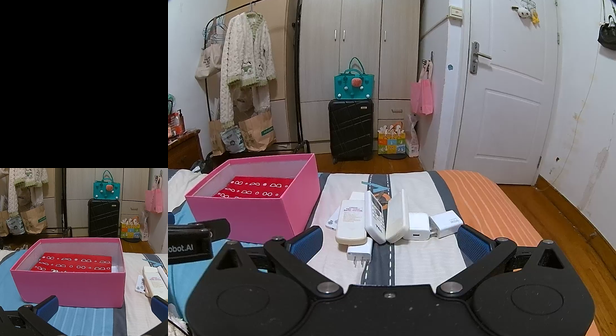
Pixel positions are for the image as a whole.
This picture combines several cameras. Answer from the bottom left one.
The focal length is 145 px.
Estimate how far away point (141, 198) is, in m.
1.722
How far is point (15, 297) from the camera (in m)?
0.375
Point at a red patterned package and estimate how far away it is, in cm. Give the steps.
Position in the image: (74, 264)
Edge pixels: (37, 261), (111, 264)
Apparent span = √((111 − 37)² + (264 − 261)²) = 74 px
Real span ≈ 25.0 cm
Depth = focal length × real span ÷ apparent span = 145 × 25.0 ÷ 74 = 49.0 cm
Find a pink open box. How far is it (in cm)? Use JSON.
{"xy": [72, 287], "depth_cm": 31.5}
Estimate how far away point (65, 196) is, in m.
1.588
